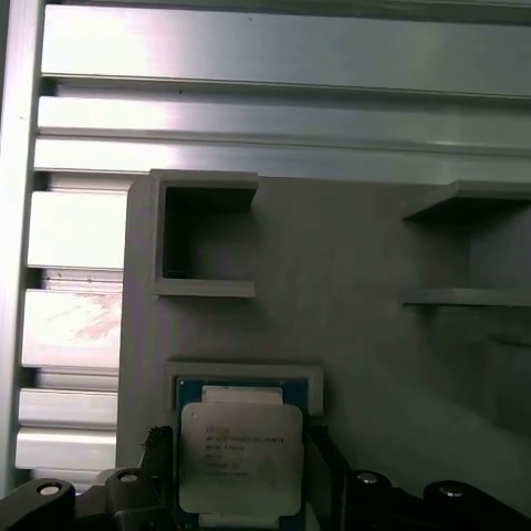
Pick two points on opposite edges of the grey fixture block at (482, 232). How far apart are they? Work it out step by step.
True size ~ 3.7 cm
Opposite edges: (482, 183), (482, 304)
Size in the image = 304 - 183 = 121 px
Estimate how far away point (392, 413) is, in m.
0.166
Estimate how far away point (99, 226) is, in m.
0.176
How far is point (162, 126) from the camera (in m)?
0.179
